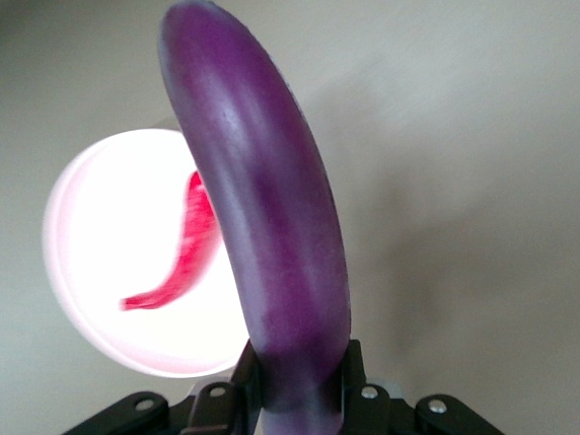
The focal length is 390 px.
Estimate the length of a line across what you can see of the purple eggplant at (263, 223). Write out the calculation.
True span: about 3.5 cm
Endpoints: (223, 235), (334, 204)
Span in the image = sqrt((334 - 223)^2 + (235 - 204)^2) = 115 px
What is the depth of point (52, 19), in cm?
30.2
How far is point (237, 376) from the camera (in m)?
0.13
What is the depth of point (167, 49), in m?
0.10
